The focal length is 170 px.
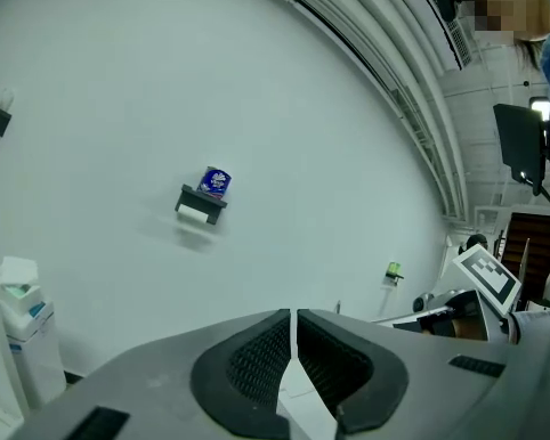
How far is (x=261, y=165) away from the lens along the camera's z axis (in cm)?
77.5

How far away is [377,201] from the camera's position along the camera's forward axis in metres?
1.23

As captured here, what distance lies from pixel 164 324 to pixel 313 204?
918 millimetres

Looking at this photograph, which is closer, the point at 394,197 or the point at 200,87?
the point at 200,87

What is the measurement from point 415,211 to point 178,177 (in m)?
2.30

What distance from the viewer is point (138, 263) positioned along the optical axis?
0.56 m

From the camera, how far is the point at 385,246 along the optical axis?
1.34 meters

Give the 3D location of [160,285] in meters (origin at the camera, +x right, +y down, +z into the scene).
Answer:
(-0.460, 0.255, 0.602)

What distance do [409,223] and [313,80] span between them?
5.564 ft

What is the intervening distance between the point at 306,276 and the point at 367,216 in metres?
0.67

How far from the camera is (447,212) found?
90.76 inches

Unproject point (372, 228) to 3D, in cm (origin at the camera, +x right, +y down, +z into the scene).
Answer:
(75.7, 6.4, 121.7)

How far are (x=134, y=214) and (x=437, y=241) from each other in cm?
393.9

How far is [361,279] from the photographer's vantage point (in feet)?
3.94

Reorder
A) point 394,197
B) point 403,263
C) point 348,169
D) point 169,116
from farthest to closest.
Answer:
point 403,263
point 394,197
point 348,169
point 169,116

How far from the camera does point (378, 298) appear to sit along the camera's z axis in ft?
4.51

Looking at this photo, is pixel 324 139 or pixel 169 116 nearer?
pixel 169 116

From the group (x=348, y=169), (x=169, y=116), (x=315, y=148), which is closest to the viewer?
(x=169, y=116)

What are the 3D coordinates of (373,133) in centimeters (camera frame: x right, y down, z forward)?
(77.8, -70.5, 117.9)

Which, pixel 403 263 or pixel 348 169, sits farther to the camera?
pixel 403 263

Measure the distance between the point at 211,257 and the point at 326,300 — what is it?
78.5 centimetres

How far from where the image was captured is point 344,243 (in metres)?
1.06

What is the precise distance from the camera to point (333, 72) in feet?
3.12
